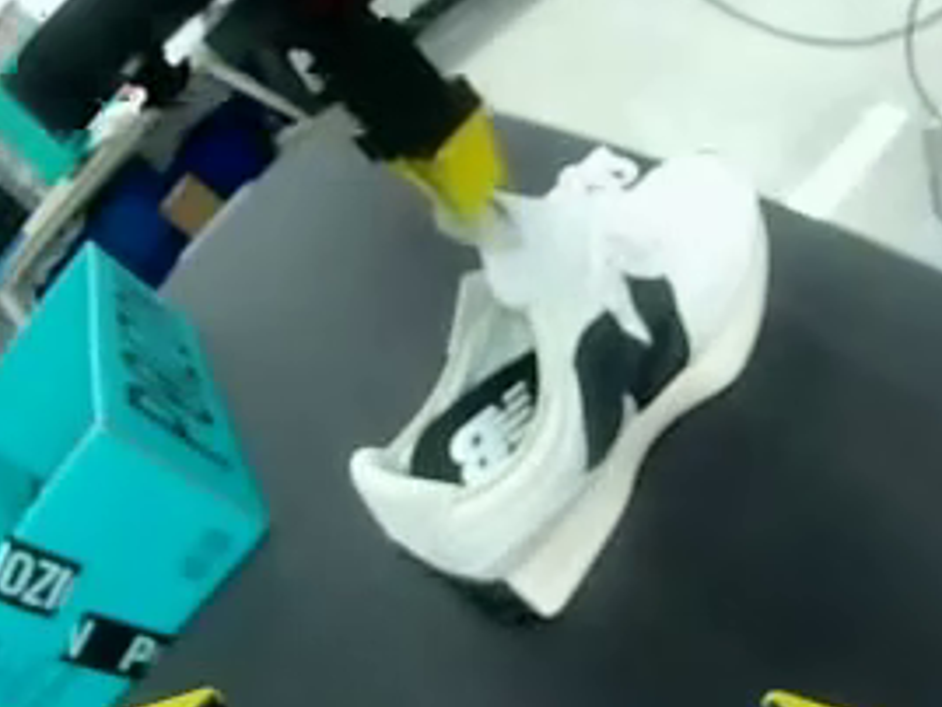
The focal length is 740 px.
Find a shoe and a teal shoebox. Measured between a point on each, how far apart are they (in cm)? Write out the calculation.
Shoe: at (614, 295), depth ≈ 34.8 cm
Teal shoebox: at (99, 512), depth ≈ 43.7 cm
Difference across the image ≈ 34.0 cm
Depth difference = 43.7 - 34.8 = 8.9 cm
Total distance = √(difference across the image² + depth difference²) = √(34.0² + 8.9²) = 35.1 cm
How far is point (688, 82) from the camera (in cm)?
187.8
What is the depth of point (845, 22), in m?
1.675
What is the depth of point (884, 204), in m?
1.329
